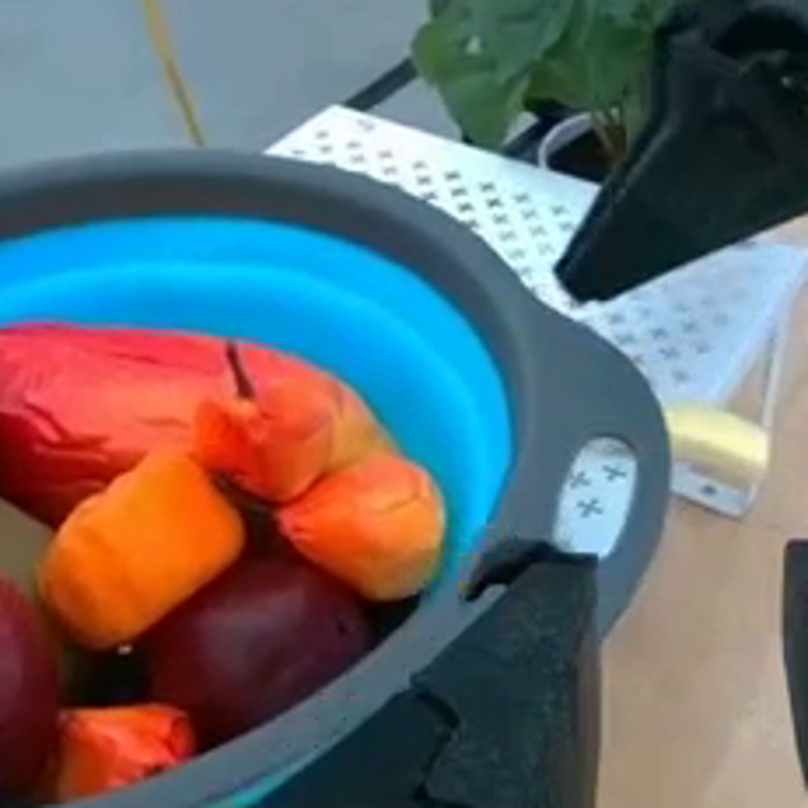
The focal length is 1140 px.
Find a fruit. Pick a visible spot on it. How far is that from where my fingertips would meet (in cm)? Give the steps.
Where the fingertips would meet: at (683, 579), depth ≈ 11.0 cm
Fruit: at (50, 564), depth ≈ 22.9 cm
Ahead = object depth - fingertip depth = 22.9 - 11.0 = 11.9 cm
Right of the fingertips ≈ -11.7 cm
Down from the fingertips ≈ 1.8 cm
Distance = sqrt(ahead^2 + right^2 + down^2) = sqrt(11.9^2 + (-11.7)^2 + 1.8^2) = 16.8 cm
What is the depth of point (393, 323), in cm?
29.5
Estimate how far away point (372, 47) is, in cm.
268.3
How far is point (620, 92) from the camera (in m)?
0.441
